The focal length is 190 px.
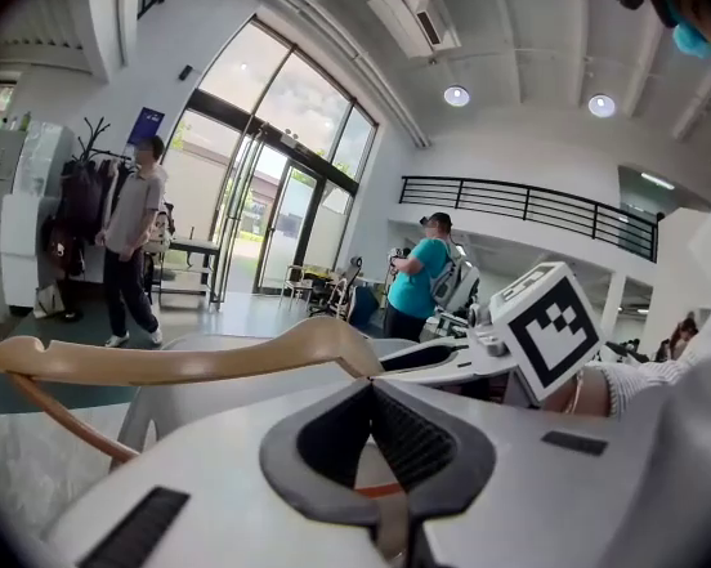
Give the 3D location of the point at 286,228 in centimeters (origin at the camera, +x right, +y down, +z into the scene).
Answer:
(-126.4, -100.9, 340.4)

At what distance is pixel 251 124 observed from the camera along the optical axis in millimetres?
2291

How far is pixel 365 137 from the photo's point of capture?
156.26 inches

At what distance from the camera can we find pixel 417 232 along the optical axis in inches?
239.15

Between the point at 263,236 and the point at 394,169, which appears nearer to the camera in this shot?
the point at 263,236

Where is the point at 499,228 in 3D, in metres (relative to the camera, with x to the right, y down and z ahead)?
(3.018, -1.180, 3.426)

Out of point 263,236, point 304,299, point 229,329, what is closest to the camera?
point 229,329

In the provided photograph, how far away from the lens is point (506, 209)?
3365mm

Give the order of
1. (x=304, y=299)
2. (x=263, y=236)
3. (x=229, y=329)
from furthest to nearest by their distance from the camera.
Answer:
(x=304, y=299), (x=263, y=236), (x=229, y=329)

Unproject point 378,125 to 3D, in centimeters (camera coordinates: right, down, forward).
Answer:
(50.4, -390.9, 398.6)

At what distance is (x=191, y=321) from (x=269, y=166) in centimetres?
259.3

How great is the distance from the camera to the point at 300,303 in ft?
11.877

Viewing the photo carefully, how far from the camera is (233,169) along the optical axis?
238.9 centimetres

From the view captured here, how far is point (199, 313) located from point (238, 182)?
5.570ft

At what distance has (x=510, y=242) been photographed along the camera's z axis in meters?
3.441

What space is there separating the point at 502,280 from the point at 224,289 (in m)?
7.941

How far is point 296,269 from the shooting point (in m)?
3.711

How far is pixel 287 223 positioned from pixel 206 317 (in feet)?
6.871

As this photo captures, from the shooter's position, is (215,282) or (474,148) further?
(474,148)

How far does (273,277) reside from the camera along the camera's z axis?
11.531 feet

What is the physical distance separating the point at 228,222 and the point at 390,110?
14.254 feet

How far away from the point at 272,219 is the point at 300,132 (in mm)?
1687

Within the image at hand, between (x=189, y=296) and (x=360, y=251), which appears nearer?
(x=189, y=296)
